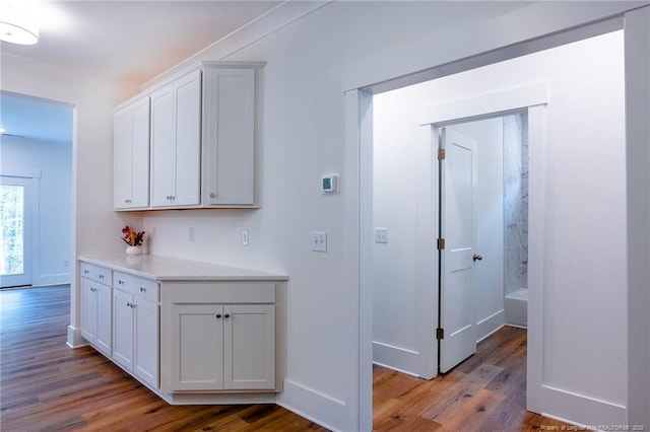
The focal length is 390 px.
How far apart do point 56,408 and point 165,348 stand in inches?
30.5

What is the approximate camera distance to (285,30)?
2596 mm

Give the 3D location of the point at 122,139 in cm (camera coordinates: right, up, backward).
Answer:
(-194, 73, -374)

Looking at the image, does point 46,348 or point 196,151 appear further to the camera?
point 46,348

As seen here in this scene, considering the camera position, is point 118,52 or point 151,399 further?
point 118,52

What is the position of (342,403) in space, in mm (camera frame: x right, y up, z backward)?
(101, -1063, -2223)

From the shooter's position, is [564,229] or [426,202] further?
[426,202]

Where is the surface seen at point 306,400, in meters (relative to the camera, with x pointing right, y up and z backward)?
(-0.12, -1.13, -2.40)

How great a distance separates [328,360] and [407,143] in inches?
69.8

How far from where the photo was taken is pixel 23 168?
21.6ft

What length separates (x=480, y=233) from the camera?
4.20 meters

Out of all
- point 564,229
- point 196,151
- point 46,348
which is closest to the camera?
point 564,229

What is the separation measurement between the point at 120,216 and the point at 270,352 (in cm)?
244

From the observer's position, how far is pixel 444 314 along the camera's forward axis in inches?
122

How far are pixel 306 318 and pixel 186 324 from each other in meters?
0.77

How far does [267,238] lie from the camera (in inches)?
107

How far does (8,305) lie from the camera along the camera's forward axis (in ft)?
17.2

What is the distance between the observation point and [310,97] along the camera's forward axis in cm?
244

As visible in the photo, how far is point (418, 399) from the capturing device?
268cm

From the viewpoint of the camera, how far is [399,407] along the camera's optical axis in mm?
2559

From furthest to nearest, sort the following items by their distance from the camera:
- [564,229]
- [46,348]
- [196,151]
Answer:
[46,348] > [196,151] > [564,229]

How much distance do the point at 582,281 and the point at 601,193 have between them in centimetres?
52

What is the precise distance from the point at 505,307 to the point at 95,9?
4.86 metres
